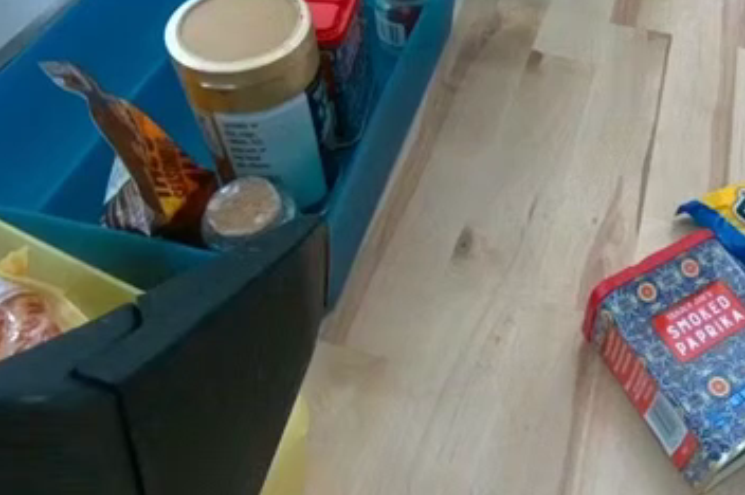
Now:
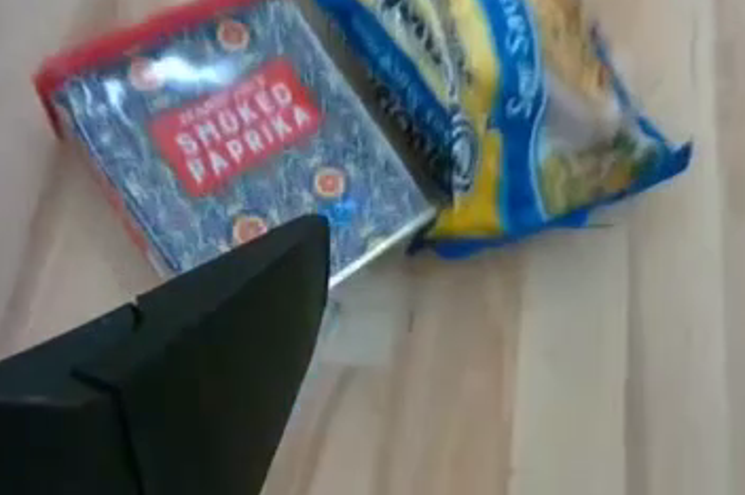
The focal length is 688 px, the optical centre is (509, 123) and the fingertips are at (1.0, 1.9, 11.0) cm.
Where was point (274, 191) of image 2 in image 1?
[728, 362]
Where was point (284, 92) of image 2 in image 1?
[724, 301]
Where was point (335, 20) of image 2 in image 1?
[740, 261]
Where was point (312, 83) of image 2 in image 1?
[741, 295]
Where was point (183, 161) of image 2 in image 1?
[672, 342]
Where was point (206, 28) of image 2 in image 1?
[675, 264]
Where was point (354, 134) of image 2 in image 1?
out of view
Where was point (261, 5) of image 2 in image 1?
[703, 249]
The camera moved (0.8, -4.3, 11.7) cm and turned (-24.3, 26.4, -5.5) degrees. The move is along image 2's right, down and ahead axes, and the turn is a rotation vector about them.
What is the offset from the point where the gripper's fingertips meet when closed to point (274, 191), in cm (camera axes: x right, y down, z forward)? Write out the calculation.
Match in image 1: (728, 362)
Lens distortion: small
Without the rotation = (728, 362) rotated by (24.3, -26.4, 5.5) degrees = (388, 57)
Parallax in y = 57 - 191 = -134 px
Pixels from centre = 57 - 123 = -66 px
Depth = (focal length · move down - pixels from centre · move ahead) / parallax = (688 · (-4.3) - (-66) · 11.7) / (-134) = (-2958.4 - (-772.2)) / (-134) = -2186.2 / (-134) = 16.3 cm
Right of the camera = (x - centre x) · depth / focal length = (274 - 509) · 16.3 / 688 = -5.6 cm
Down from the camera = (y - centre y) · depth / focal length = (191 - 123) · 16.3 / 688 = 1.6 cm
Offset = (right, down, depth) - fingertips = (-5.6, 1.6, 16.3) - (1.0, 1.9, 11.0) = (-6.6, -0.3, 5.3) cm
Between the fingers? no
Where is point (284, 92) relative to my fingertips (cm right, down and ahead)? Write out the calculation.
Match in image 1: (724, 301)
Lens distortion: small
Without the rotation = (724, 301) rotated by (24.3, -26.4, 5.5) degrees = (391, 2)
Parallax in x = 391 - 284 = 107 px
Pixels from centre = 391 - 509 = -118 px
Depth = (focal length · move right - pixels from centre · move ahead) / parallax = (688 · 0.8 - (-118) · 11.7) / 107 = (550.4 - (-1380.6)) / 107 = 1931 / 107 = 18.0 cm
Right of the camera = (x - centre x) · depth / focal length = (284 - 509) · 18.0 / 688 = -5.9 cm
Down from the camera = (y - centre y) · depth / focal length = (92 - 123) · 18.0 / 688 = -0.8 cm
Offset = (right, down, depth) - fingertips = (-5.9, -0.8, 18.0) - (1.0, 1.9, 11.0) = (-6.9, -2.7, 7.0) cm
Between the fingers? no
